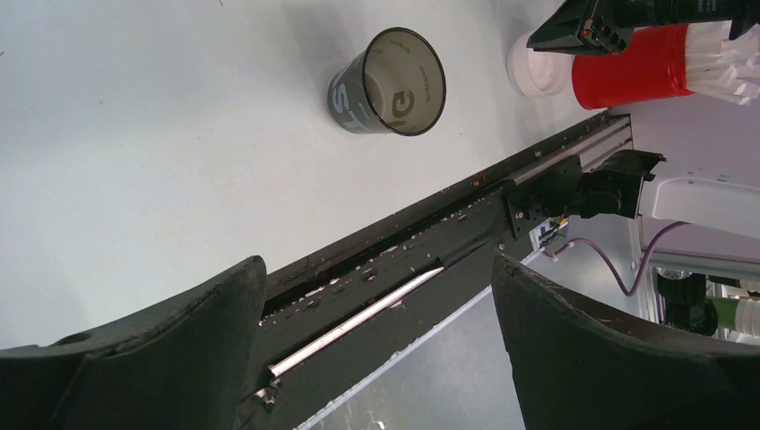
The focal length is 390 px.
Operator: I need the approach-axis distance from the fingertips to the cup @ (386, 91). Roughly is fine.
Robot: ~269 millimetres.
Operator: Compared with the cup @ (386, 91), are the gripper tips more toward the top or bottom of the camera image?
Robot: Bottom.
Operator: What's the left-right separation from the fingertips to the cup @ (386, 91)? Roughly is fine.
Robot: Right: 7 millimetres.
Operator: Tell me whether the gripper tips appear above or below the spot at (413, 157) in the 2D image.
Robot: Below.
